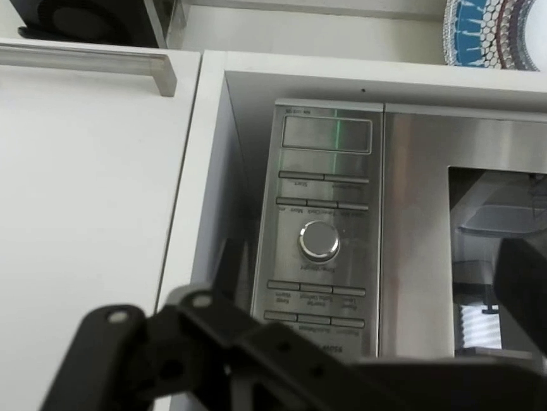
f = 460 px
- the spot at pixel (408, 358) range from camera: 29.9 cm.
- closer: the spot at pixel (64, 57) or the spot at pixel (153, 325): The spot at pixel (153, 325).
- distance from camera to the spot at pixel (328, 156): 35.2 cm.
